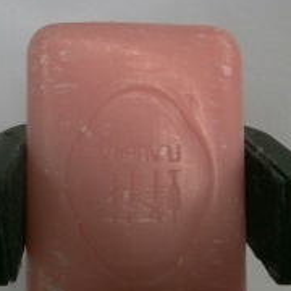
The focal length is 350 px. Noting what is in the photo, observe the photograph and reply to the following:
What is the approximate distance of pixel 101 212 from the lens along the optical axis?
0.255ft

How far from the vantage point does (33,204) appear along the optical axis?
0.079 meters

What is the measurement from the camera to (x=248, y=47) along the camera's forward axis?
0.151 meters

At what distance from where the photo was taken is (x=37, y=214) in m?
0.078

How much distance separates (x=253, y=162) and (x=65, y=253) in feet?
0.155

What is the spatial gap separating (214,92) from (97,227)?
0.040m

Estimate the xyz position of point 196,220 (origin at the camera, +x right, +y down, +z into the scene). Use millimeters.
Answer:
(11, 17, 81)

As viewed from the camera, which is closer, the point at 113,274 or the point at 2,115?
the point at 113,274

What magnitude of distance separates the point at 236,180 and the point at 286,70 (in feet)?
0.283

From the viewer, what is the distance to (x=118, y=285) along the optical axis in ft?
0.258

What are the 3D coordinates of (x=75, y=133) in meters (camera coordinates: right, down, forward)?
(-0.016, -0.003, 0.078)

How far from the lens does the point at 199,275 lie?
0.266 ft

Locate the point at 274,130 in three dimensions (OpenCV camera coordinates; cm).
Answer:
(5.1, -0.6, 14.8)

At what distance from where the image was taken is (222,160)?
0.083 metres

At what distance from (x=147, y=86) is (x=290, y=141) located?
9.1cm

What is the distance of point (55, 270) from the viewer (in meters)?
0.077

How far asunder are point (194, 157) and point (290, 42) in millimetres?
99

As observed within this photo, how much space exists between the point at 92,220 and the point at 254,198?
0.122 feet

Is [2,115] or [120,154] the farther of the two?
[2,115]

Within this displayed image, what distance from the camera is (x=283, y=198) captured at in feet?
0.245
